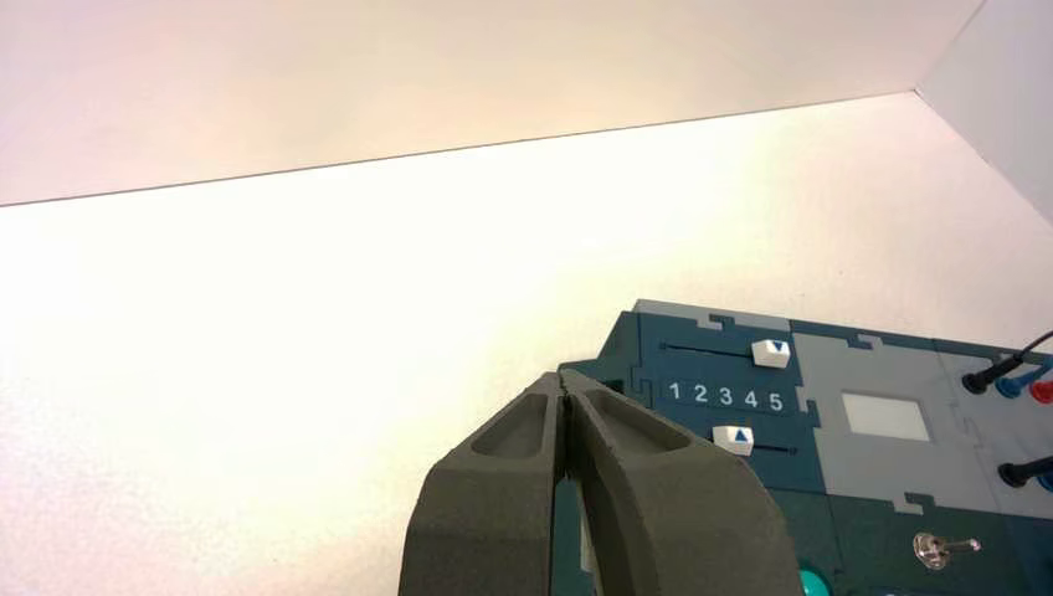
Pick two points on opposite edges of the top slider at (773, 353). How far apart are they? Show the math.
Physical size ≈ 2.2 cm
Opposite edges: (751, 351), (790, 355)
Size in the image = sqrt((790 - 751)^2 + (355 - 351)^2) = 39 px
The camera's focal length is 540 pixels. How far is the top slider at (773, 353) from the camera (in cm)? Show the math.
Distance = focal length * physical size / size in the image = 540 * 2.2 / 39 = 30.5 cm
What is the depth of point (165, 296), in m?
0.390
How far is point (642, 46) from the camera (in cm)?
47.1
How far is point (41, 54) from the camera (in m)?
0.329
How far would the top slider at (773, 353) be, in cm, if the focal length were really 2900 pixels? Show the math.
Distance = focal length * physical size / size in the image = 2900 * 2.2 / 39 = 163.6 cm
